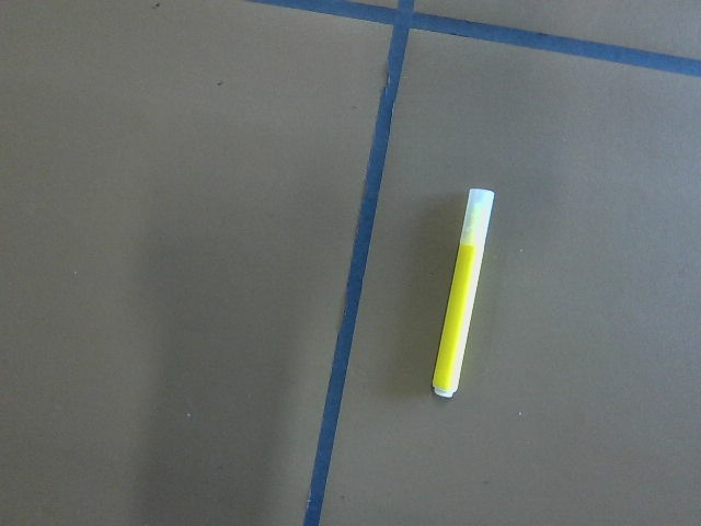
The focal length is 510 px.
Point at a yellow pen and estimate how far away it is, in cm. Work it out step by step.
Pixel: (461, 293)
Edge pixels: (442, 396), (482, 190)
Size in pixels = sqrt((482 - 442)**2 + (396 - 190)**2) = 210 px
True size ~ 13.2 cm
Depth = focal length * true size / size in pixels = 510 * 13.2 / 210 = 32.1 cm
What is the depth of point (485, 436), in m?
0.332
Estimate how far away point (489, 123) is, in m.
0.325
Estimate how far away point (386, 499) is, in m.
0.336
